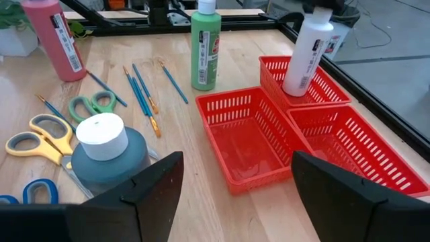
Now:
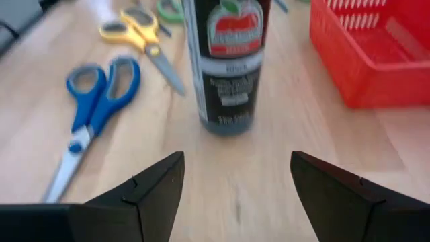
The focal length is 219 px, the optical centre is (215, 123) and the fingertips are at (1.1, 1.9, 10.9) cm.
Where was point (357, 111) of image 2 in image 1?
[238, 195]
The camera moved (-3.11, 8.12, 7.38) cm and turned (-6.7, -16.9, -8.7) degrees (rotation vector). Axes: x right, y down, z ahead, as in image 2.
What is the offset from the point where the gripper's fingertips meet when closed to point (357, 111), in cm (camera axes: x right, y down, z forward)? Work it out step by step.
In image 1: (238, 195)
Lens distortion: small
With the camera's turn undone = (238, 195) rotated by (6.7, 16.9, 8.7) degrees = (295, 179)
Parallax in y = 179 - 111 = 68 px
Pixels from centre = 179 - 123 = 56 px
Depth = (focal length * move down - pixels from centre * move ahead) / parallax = (219 * 8.12 - 56 * 7.38) / 68 = (1778.28 - 413.28) / 68 = 1365 / 68 = 20.1 cm
Right of the camera = (x - centre x) * depth / focal length = (357 - 215) * 20.1 / 219 = 13.0 cm
Down from the camera = (y - centre y) * depth / focal length = (111 - 123) * 20.1 / 219 = -1.1 cm
From the fingertips = (right, down, depth) - fingertips = (13.0, -1.1, 20.1) - (1.1, 1.9, 10.9) = (11.9, -3.0, 9.2) cm
If I closed now, would that point be between the fingertips? no
